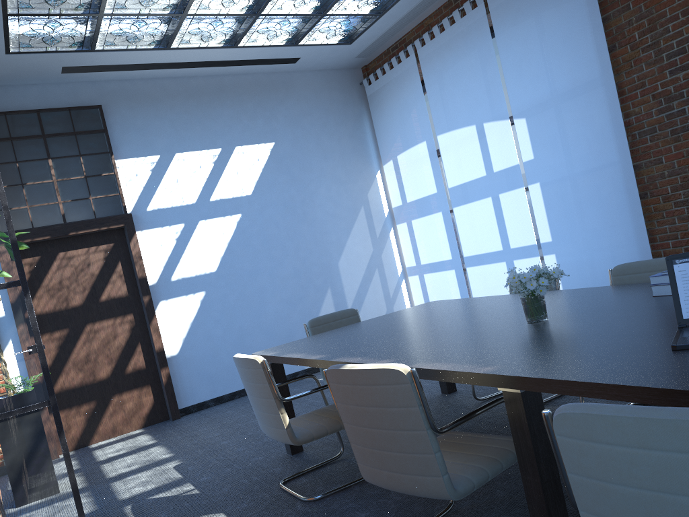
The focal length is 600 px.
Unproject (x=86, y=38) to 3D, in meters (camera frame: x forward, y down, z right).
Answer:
(5.78, -2.37, -2.50)

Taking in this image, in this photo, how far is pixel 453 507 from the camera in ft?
9.93

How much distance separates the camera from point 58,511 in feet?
13.2

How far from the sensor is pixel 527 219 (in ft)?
20.9

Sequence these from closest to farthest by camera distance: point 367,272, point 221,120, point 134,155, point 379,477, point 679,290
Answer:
point 679,290 < point 379,477 < point 134,155 < point 221,120 < point 367,272

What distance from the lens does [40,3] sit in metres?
4.99

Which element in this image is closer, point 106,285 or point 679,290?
point 679,290

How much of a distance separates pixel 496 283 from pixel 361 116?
3.20 meters

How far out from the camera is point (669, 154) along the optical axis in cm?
500

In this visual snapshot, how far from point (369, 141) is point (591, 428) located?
764 centimetres

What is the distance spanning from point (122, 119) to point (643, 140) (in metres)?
5.52

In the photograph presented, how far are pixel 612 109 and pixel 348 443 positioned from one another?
368 cm

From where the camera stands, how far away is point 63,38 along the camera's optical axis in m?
5.69

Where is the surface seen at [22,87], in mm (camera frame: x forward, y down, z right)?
(6491, -2123, -3505)

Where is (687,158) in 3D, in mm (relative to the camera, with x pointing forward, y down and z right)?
(4870, -1011, 2806)

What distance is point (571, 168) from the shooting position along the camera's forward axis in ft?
18.9

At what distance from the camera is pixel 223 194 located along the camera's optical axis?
746cm

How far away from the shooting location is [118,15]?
5.46 meters

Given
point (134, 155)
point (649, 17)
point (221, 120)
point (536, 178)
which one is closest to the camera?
point (649, 17)

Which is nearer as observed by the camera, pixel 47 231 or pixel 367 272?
pixel 47 231

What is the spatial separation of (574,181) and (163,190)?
4.59 m

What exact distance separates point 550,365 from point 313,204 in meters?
6.15

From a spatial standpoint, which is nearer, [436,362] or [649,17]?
[436,362]
